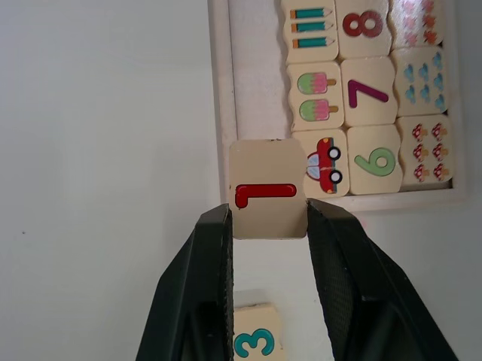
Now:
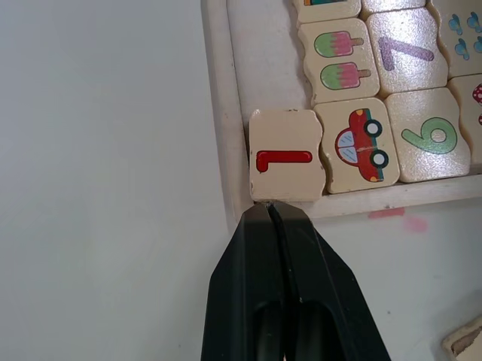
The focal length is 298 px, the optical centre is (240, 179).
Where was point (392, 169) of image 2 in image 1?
[343, 185]
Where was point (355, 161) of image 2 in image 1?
[318, 177]
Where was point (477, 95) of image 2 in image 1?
[415, 133]
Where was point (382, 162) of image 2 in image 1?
[337, 179]
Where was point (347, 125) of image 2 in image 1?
[315, 150]
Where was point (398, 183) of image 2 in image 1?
[347, 195]
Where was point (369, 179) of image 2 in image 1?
[326, 191]
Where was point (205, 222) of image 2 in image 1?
hidden
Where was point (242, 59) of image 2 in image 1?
[241, 89]
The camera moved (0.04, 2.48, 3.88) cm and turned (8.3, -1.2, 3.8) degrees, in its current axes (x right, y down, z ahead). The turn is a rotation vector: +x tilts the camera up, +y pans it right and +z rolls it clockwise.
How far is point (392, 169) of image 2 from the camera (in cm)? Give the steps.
Same point in image 1: (343, 185)
Lens distortion: small
Without the rotation = (343, 185) rotated by (-8.3, 1.2, -3.8) degrees = (353, 222)
Parallax in y = 222 − 169 = 53 px
Pixels from centre = 222 − 179 = 43 px
Depth = (focal length × move down − pixels from centre × move ahead) / parallax = (298 × 2.48 − 43 × 3.88) / 53 = (739.04 − 166.84) / 53 = 572.2 / 53 = 10.8 cm
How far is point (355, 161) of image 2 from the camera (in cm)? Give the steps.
Same point in image 1: (318, 177)
Lens distortion: small
Without the rotation = (318, 177) rotated by (-8.3, 1.2, -3.8) degrees = (327, 215)
Parallax in y = 215 − 161 = 54 px
Pixels from centre = 215 − 179 = 36 px
Depth = (focal length × move down − pixels from centre × move ahead) / parallax = (298 × 2.48 − 36 × 3.88) / 54 = (739.04 − 139.68) / 54 = 599.36 / 54 = 11.1 cm
